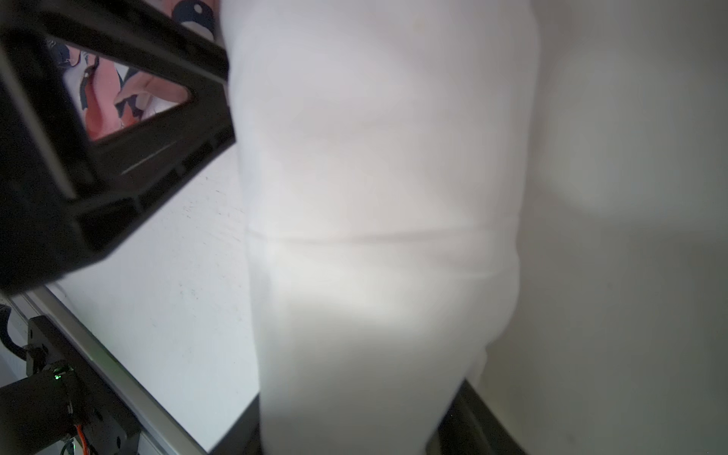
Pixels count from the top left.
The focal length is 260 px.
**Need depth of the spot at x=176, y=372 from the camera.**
197 millimeters.

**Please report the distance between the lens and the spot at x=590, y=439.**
94 millimeters.

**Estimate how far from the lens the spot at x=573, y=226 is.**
90 millimeters.

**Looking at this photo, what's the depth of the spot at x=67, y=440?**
238 millimeters.

